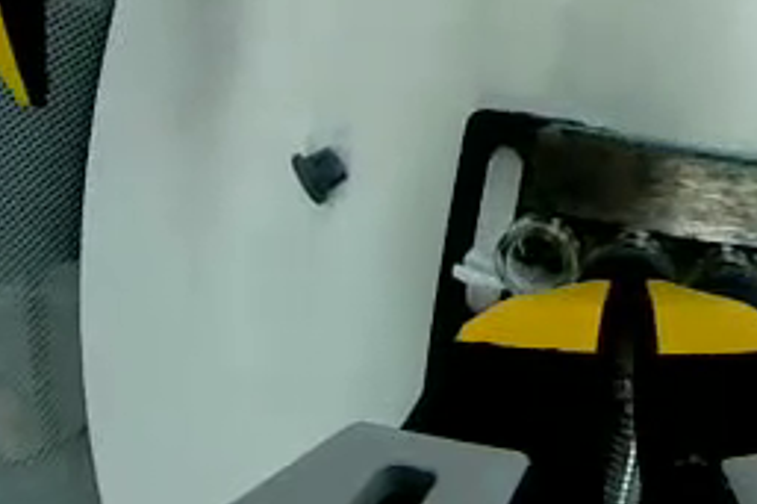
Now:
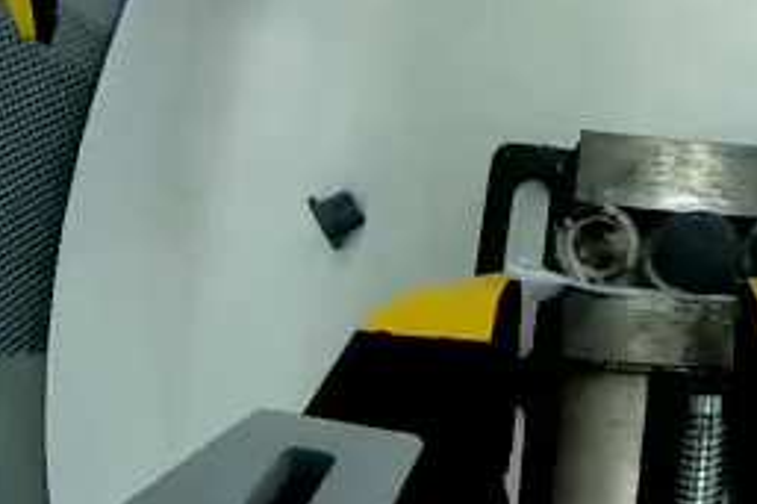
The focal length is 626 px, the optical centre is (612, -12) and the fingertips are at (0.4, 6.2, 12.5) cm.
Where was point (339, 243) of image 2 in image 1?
[321, 198]
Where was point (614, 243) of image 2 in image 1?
[556, 258]
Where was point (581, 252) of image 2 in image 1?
[520, 263]
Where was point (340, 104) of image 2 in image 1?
[329, 58]
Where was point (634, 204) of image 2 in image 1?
[584, 215]
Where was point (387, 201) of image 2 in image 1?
[370, 159]
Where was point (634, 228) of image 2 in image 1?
[576, 246]
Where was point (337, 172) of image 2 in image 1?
[327, 128]
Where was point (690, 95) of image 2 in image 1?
[687, 77]
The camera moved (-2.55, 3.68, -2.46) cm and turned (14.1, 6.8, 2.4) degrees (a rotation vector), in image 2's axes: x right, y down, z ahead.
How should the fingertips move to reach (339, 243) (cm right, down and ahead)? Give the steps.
Same point in image 1: (321, 198)
Lens distortion: noticeable, but triangulation still works here
Corrected for the turn = (321, 198) rotated by (-14.1, -6.8, -2.4) degrees = (191, 430)
Shift in y = 430 − 243 = 187 px
Pixels from centre = 430 − (-12) = 442 px
Depth = (focal length × move down − pixels from centre × move ahead) ÷ shift = (626 × 3.68 − 442 × (-2.46)) ÷ 187 = (2303.68 − (-1087.32)) ÷ 187 = 3391 ÷ 187 = 18.1 cm
Right of the camera ≈ -9.1 cm
Down from the camera ≈ 8.5 cm
Offset = (right, down, depth) − fingertips = (-9.1, 8.5, 18.1) − (0.4, 6.2, 12.5) = (-9.5, 2.3, 5.6) cm
Between the fingers? no
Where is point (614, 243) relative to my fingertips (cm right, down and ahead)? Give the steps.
Same point in image 1: (556, 258)
Lens distortion: noticeable, but triangulation still works here
Corrected for the turn = (556, 258) rotated by (-14.1, -6.8, -2.4) degrees = (482, 479)
Shift in y = 479 − 243 = 236 px
Pixels from centre = 479 − (-12) = 491 px
Depth = (focal length × move down − pixels from centre × move ahead) ÷ shift = (626 × 3.68 − 491 × (-2.46)) ÷ 236 = (2303.68 − (-1207.86)) ÷ 236 = 3511.54 ÷ 236 = 14.9 cm
Right of the camera ≈ 0.0 cm
Down from the camera ≈ 6.4 cm
Offset = (right, down, depth) − fingertips = (0.0, 6.4, 14.9) − (0.4, 6.2, 12.5) = (-0.4, 0.2, 2.4) cm
Between the fingers? no
